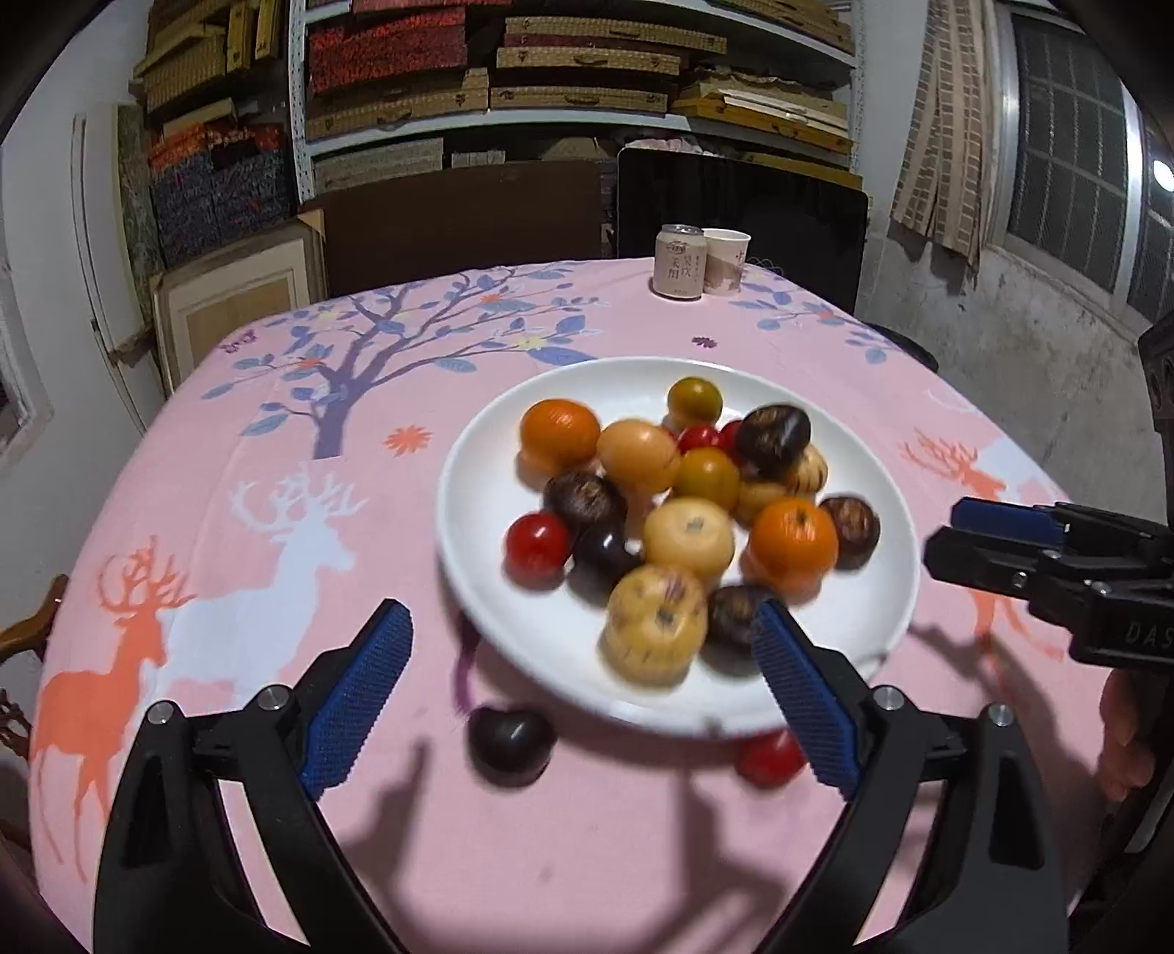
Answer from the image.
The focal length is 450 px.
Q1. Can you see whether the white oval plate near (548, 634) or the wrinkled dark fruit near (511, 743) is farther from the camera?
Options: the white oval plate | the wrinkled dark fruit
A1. the white oval plate

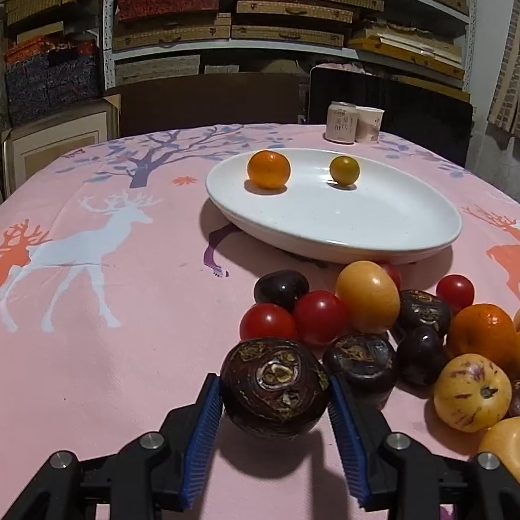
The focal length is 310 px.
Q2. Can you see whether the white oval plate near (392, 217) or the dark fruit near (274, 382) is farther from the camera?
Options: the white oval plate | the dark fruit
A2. the white oval plate

